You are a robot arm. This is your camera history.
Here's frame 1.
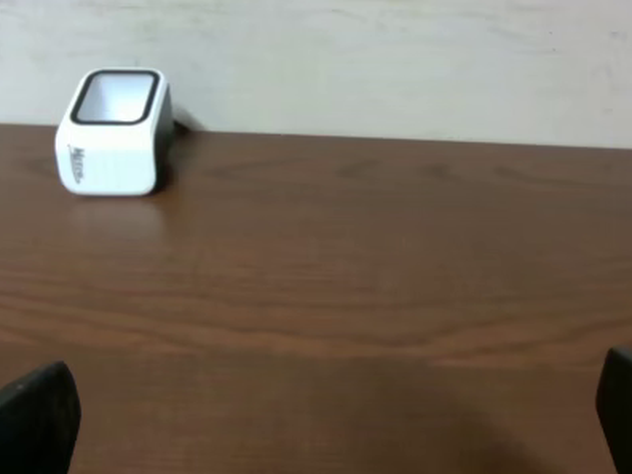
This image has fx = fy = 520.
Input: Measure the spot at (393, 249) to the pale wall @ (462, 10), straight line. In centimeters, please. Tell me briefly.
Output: Roughly 29.0 centimeters.
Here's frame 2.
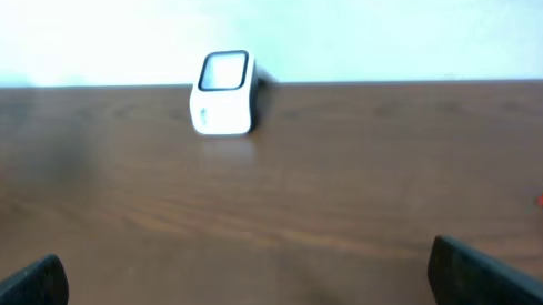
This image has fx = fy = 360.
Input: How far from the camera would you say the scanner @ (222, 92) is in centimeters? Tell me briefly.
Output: I'd say 49.7 centimeters.
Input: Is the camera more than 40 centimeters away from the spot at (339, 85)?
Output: Yes.
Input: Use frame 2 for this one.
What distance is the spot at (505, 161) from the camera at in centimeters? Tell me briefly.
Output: Looks like 43.2 centimeters.
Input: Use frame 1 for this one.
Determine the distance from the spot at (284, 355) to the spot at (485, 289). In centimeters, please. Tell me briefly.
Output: Around 15.9 centimeters.
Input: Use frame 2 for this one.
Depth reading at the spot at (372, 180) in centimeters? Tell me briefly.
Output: It's 43.0 centimeters away.
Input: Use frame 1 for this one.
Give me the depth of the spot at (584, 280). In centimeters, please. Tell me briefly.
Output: Somewhere near 39.4 centimeters.
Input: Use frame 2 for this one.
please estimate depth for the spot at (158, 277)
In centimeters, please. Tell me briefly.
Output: Estimated at 35.1 centimeters.
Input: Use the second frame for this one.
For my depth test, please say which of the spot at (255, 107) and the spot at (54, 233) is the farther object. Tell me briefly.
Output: Probably the spot at (255, 107).
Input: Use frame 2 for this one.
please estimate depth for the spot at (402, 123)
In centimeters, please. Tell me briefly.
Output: 51.1 centimeters from the camera.
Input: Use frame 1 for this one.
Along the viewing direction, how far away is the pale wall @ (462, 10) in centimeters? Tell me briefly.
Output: Maybe 53.6 centimeters.
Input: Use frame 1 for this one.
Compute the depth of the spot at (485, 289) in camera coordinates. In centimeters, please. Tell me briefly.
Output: Its depth is about 38.2 centimeters.
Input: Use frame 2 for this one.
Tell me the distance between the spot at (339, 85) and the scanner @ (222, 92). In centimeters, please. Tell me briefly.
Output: That's roughly 21.7 centimeters.
